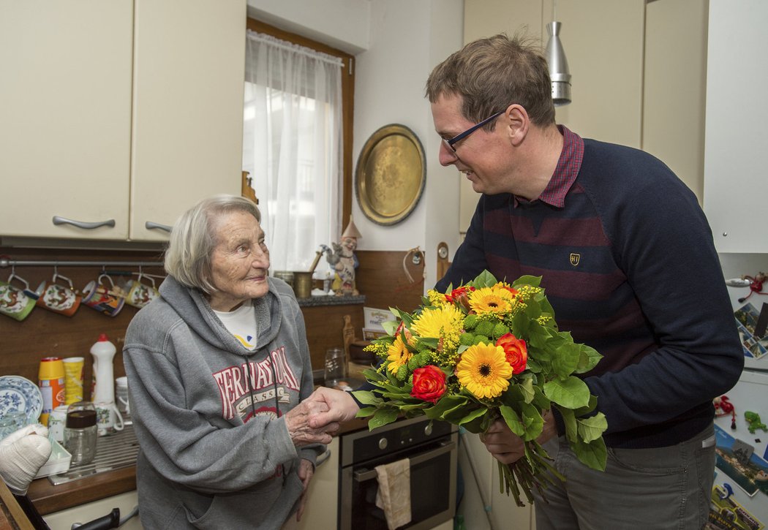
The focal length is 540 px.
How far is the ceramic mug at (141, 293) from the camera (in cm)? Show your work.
Edge pixels: (125, 301), (155, 280)
True size ≈ 14.3 cm
Size in pixels = √((155 - 125)² + (301 - 280)²) = 37 px
Depth = focal length · true size / size in pixels = 540 · 14.3 / 37 = 208.7 cm
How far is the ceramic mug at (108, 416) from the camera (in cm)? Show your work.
Edge pixels: (108, 402), (108, 433)
True size ≈ 11.0 cm
Size in pixels = 433 - 402 = 31 px
Depth = focal length · true size / size in pixels = 540 · 11.0 / 31 = 191.6 cm
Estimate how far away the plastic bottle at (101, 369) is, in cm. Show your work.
Edge pixels: (103, 334), (103, 404)
True size ≈ 25.9 cm
Size in pixels = 404 - 334 = 70 px
Depth = focal length · true size / size in pixels = 540 · 25.9 / 70 = 199.8 cm
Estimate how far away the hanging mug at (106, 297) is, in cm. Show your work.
Edge pixels: (89, 282), (118, 314)
True size ≈ 16.4 cm
Size in pixels = √((118 - 89)² + (314 - 282)²) = 43 px
Depth = focal length · true size / size in pixels = 540 · 16.4 / 43 = 206.0 cm
